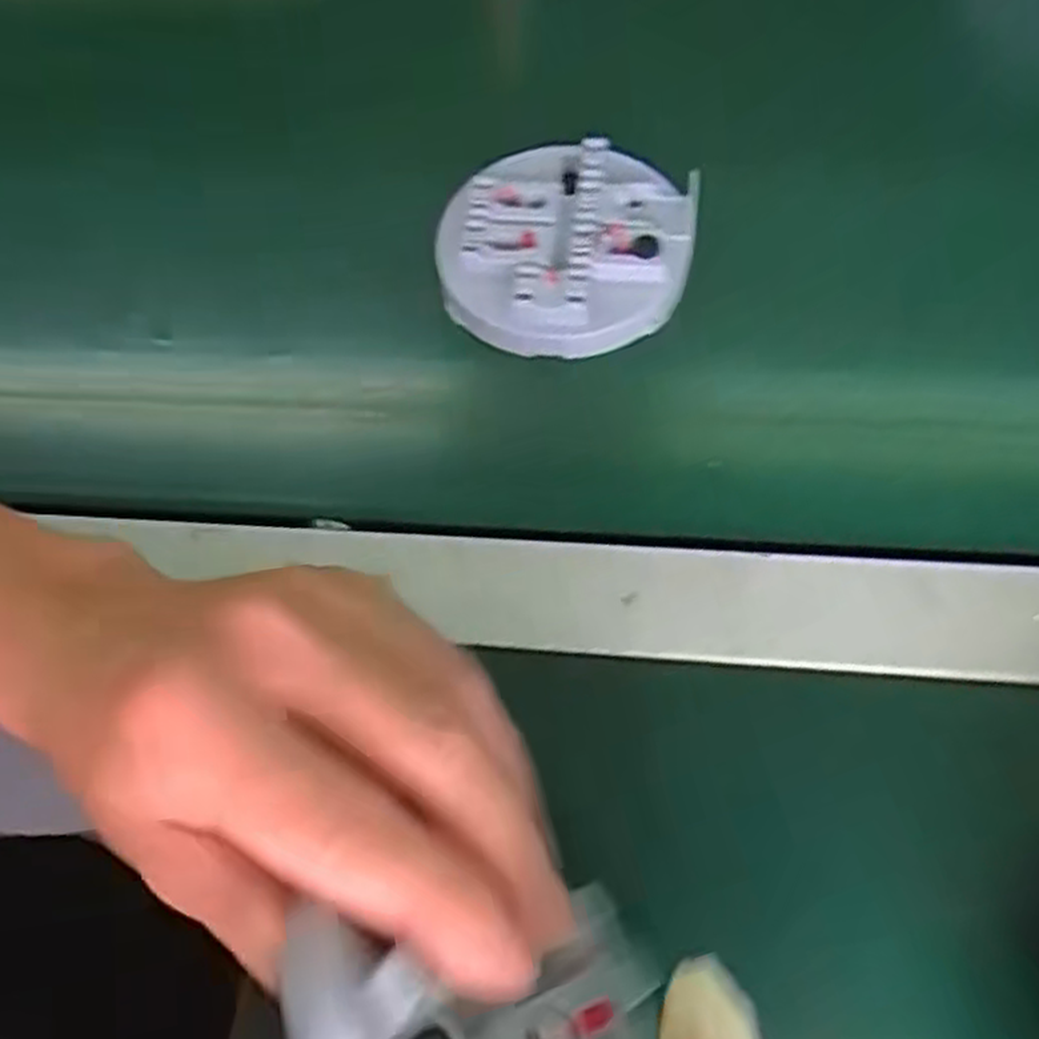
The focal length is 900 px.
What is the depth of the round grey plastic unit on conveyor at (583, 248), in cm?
37.5
